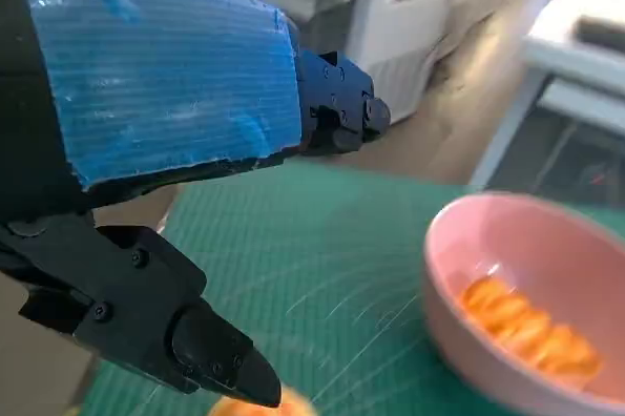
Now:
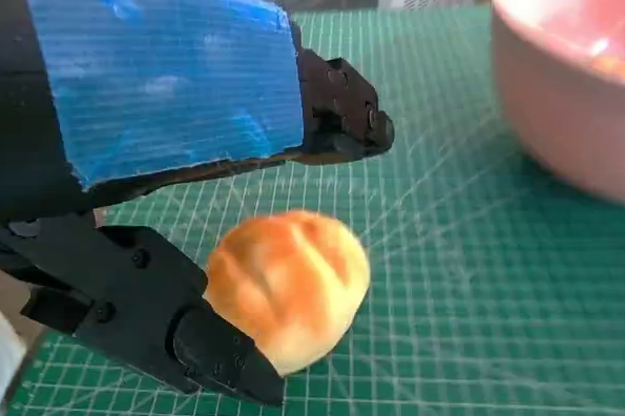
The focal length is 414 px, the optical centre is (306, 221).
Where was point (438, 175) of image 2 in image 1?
[376, 347]
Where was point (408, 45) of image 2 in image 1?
[362, 211]
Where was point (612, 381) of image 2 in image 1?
out of view
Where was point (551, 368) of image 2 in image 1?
out of view
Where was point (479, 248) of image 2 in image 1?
out of view
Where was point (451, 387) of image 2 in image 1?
out of view
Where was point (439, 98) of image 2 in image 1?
[382, 270]
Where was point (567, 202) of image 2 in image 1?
[462, 383]
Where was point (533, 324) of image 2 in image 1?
out of view
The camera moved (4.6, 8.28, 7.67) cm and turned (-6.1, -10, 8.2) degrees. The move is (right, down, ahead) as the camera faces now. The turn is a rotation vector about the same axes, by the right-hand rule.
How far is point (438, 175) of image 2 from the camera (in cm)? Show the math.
Match in image 1: (376, 347)
Lens distortion: small
Corrected for the turn = (376, 347) rotated by (6.1, 10, -8.2) degrees = (465, 289)
Shift in y = 289 - 175 = 114 px
Pixels from centre = 289 - 221 = 68 px
Depth = (focal length * move down - pixels from centre * move ahead) / shift = (414 * 8.28 - 68 * 7.67) / 114 = (3427.92 - 521.56) / 114 = 2906.36 / 114 = 25.5 cm
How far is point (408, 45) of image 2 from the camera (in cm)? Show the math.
Match in image 1: (362, 211)
Lens distortion: small
Corrected for the turn = (362, 211) rotated by (6.1, 10, -8.2) degrees = (433, 152)
Shift in y = 152 - 45 = 107 px
Pixels from centre = 152 - 221 = -69 px
Depth = (focal length * move down - pixels from centre * move ahead) / shift = (414 * 8.28 - (-69) * 7.67) / 107 = (3427.92 - (-529.23)) / 107 = 3957.15 / 107 = 37.0 cm
